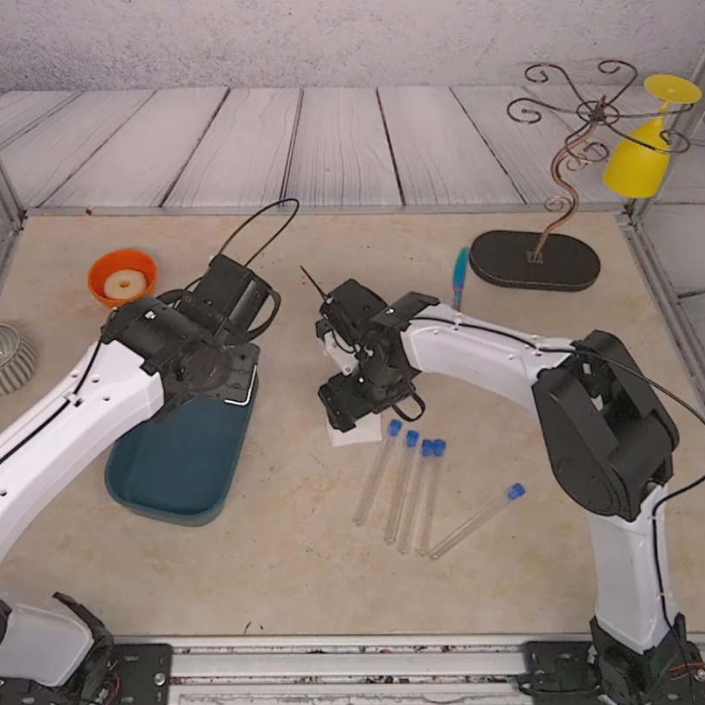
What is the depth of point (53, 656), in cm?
59.7
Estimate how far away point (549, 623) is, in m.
0.789
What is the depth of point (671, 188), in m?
1.187
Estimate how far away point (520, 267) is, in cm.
112.8
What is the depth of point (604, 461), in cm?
52.5
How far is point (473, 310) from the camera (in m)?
1.089
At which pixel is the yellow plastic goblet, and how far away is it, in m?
(636, 166), 0.988 m
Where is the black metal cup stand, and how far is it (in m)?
(595, 120), 0.919 m
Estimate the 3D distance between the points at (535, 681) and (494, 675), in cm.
4.4
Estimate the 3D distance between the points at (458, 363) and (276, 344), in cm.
45.6
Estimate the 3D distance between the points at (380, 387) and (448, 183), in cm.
54.4
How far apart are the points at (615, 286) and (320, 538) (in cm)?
66.1
